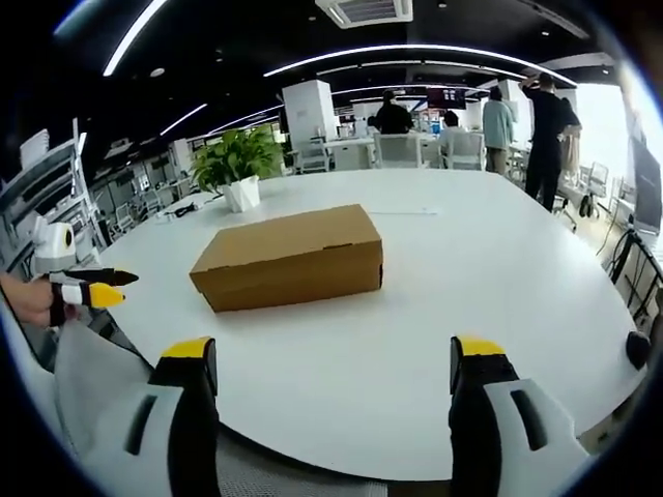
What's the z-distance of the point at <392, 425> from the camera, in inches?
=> Approx. 6.2 inches.
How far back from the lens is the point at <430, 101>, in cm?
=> Approx. 243.5 centimetres.
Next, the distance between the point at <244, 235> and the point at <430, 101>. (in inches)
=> Approx. 130.7 inches.
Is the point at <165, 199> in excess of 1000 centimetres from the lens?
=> No.
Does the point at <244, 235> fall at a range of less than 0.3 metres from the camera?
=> No.
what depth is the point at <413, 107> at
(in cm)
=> Approx. 505.2 centimetres.
